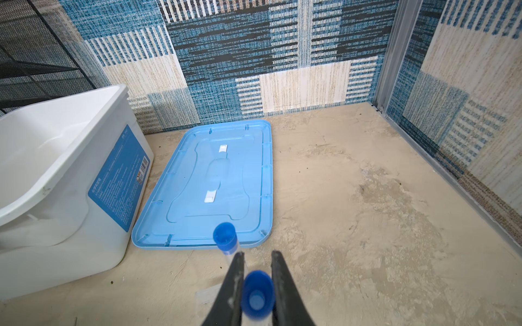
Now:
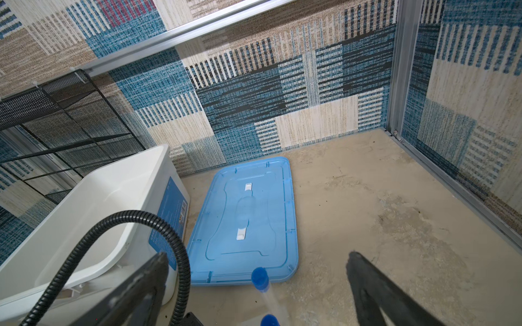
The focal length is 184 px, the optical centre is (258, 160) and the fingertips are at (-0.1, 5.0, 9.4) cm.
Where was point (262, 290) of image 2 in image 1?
[227, 251]
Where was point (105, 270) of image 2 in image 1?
[7, 219]
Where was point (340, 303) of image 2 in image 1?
[313, 270]
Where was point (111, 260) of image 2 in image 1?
[18, 207]
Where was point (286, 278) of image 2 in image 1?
[257, 243]
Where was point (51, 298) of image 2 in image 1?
out of view
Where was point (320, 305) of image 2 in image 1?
[291, 272]
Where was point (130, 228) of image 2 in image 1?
[54, 170]
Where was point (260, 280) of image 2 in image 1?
[226, 238]
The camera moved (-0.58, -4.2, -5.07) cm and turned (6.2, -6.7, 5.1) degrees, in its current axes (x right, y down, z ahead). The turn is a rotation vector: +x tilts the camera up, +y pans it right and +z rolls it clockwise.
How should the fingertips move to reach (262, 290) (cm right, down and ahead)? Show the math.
In image 1: (227, 251)
Lens distortion: small, but non-square pixels can throw off triangulation
Depth by eye ≈ 17.8 cm
Right of the camera ≈ 0.4 cm
Down from the camera ≈ 11.7 cm
Offset = (right, down, depth) − fingertips = (0.4, 11.7, 17.8) − (-0.1, 5.0, 9.4) = (0.5, 6.7, 8.4) cm
Is that point where the fingertips would close? no
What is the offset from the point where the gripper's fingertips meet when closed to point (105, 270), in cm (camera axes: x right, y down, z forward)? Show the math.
In image 1: (7, 219)
Lens distortion: small
With the camera's turn undone = (7, 219) rotated by (-6.2, 6.7, -5.1) degrees = (58, 252)
Disparity in x = 58 − 105 = -47 px
Pixels from centre = 58 − 258 = -200 px
Depth = (focal length × move right − pixels from centre × move ahead) / disparity = (184 × (-0.58) − (-200) × (-5.07)) / (-47) = (-106.72 − 1014) / (-47) = -1120.72 / (-47) = 23.8 cm
Right of the camera ≈ -19.8 cm
Down from the camera ≈ 13.3 cm
Offset = (right, down, depth) − fingertips = (-19.8, 13.3, 23.8) − (-0.1, 5.0, 9.4) = (-19.7, 8.3, 14.4) cm
Is that point where the fingertips would close? no
